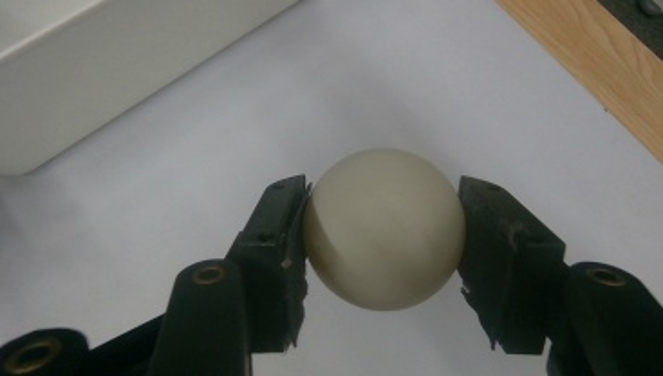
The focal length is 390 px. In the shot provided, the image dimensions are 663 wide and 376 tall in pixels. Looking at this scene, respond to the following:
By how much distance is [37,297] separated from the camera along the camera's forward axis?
9.63 inches

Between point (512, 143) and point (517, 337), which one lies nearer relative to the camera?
point (517, 337)

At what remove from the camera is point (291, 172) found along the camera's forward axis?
0.272 meters

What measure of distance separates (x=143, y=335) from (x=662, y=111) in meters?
0.412

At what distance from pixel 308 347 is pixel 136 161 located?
167 mm

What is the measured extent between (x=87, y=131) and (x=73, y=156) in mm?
23

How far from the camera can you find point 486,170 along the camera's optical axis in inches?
11.02

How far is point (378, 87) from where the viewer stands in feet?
0.955

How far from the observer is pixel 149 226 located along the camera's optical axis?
25.8cm

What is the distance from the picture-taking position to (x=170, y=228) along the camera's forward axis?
258 mm

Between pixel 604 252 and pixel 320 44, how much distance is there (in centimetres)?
25.4

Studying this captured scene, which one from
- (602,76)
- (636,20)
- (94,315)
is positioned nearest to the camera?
(94,315)

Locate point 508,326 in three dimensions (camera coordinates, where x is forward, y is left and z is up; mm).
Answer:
(76, -35, -27)

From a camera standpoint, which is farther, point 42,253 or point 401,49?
point 401,49

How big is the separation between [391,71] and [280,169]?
0.112 m

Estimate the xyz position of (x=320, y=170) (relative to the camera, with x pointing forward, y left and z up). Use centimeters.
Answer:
(27.4, 0.7, 1.2)

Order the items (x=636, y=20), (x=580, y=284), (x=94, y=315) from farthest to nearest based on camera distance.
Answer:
(x=636, y=20) → (x=94, y=315) → (x=580, y=284)

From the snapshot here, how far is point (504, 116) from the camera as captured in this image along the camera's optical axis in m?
0.291

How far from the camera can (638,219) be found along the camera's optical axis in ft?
0.908

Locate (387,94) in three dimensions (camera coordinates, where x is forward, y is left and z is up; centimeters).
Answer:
(29.0, -4.2, 6.9)

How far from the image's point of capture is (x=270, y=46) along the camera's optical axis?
0.294m

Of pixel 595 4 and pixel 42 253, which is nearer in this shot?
pixel 42 253
